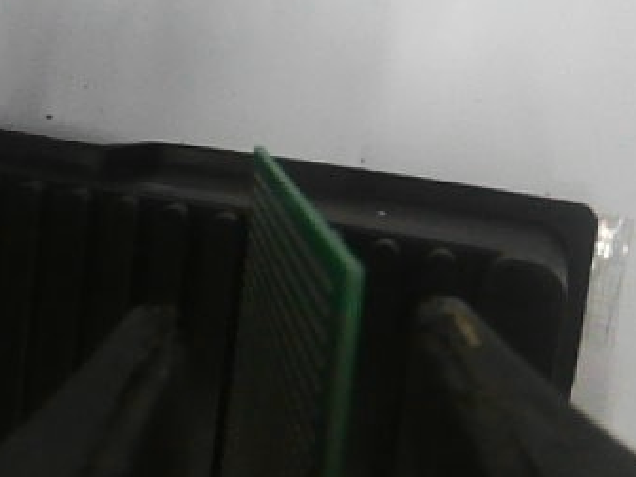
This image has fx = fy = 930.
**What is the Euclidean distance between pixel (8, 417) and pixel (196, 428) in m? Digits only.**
0.036

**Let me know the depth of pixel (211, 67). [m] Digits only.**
0.197

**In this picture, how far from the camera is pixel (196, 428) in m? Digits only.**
0.168

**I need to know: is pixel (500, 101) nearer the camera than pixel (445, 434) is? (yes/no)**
No

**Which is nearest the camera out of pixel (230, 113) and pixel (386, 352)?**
pixel (386, 352)

